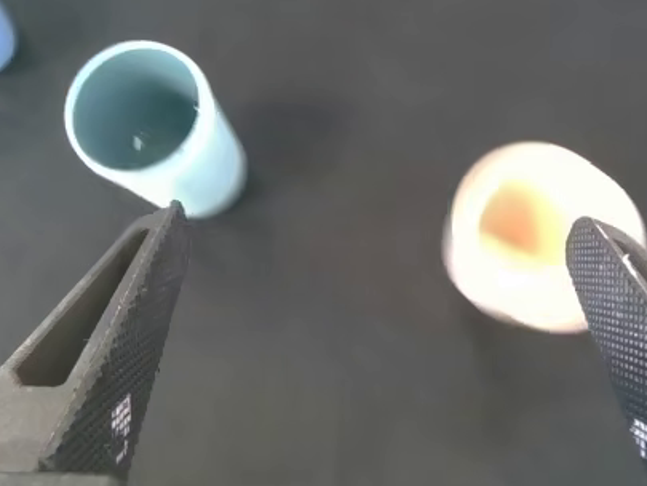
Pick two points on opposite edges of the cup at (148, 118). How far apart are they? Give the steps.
True size ≈ 10.7 cm
Opposite edges: (74, 79), (244, 168)
Apparent size = sqrt((244 - 74)^2 + (168 - 79)^2) = 192 px
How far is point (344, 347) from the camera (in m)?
0.332
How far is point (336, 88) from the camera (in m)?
0.358
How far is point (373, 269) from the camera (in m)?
0.338
